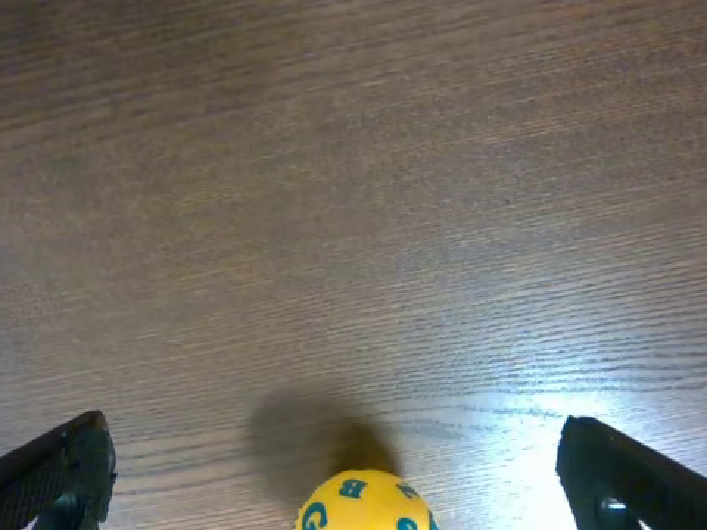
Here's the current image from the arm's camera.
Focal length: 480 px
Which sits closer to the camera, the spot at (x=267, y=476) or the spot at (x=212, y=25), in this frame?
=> The spot at (x=212, y=25).
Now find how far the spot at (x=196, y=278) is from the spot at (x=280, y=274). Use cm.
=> 3.9 cm.
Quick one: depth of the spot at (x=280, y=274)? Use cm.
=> 21.8 cm.
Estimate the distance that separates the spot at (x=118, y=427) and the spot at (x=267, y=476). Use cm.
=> 7.7 cm.
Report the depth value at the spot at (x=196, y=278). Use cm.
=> 21.7 cm.
